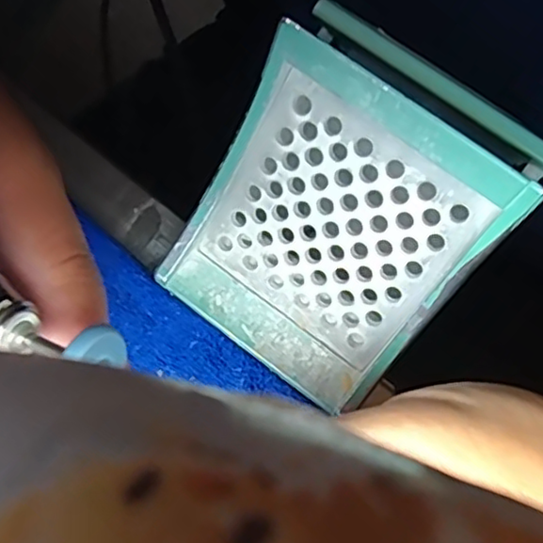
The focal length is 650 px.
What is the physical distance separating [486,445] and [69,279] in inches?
3.41

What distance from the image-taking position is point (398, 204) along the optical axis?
0.578ft

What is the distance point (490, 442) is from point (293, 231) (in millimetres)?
90

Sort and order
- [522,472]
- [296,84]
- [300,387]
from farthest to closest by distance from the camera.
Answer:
[300,387] > [296,84] > [522,472]

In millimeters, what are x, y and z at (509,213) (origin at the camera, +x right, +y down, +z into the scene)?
(57, -14, 158)

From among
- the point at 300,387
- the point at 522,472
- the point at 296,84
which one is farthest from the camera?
the point at 300,387

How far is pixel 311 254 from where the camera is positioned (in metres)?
0.193

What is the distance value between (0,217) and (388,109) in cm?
9.2

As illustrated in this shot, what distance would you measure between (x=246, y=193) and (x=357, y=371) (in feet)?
0.209

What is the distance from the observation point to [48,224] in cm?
13.3

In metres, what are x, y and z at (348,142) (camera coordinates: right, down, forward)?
(0.020, -0.034, 0.175)

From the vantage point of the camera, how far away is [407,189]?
0.173 m

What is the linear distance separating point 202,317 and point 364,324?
0.050m

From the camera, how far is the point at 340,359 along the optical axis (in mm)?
201

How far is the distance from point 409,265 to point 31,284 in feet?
0.333

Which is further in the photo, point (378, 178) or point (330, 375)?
point (330, 375)

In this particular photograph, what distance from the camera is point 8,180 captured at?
5.31 inches

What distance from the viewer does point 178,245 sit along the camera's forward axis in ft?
0.653

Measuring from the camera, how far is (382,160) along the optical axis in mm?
173

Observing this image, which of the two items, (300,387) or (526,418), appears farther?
(300,387)

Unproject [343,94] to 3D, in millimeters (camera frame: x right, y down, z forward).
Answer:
(17, -43, 162)

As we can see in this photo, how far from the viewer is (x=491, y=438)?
12.2 centimetres

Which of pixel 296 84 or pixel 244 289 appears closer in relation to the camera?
pixel 296 84
